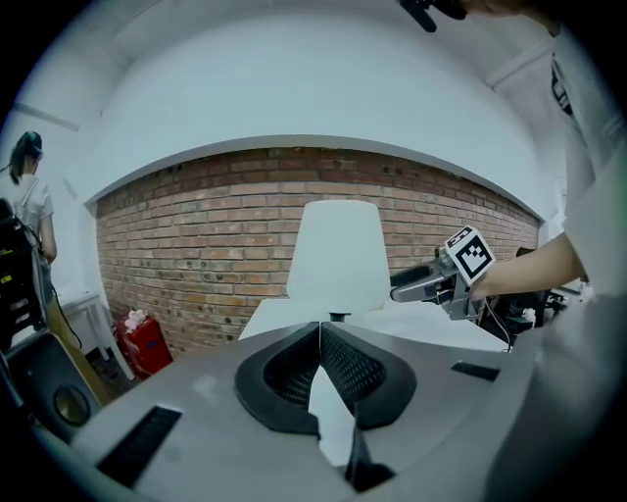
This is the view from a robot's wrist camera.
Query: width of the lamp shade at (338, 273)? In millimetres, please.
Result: 156
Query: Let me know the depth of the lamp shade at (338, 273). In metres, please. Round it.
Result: 0.21
